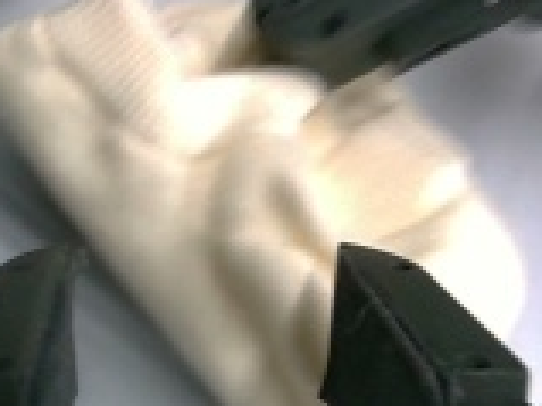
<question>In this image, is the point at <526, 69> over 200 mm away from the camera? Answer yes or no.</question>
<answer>Yes</answer>
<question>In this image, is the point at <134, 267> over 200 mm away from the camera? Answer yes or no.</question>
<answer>No</answer>
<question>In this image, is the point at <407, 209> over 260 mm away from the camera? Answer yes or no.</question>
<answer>No</answer>
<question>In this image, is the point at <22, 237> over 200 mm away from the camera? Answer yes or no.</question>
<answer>No</answer>
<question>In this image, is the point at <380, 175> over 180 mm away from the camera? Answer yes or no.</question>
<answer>No</answer>
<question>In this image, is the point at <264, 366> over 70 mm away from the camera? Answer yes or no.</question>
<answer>Yes</answer>
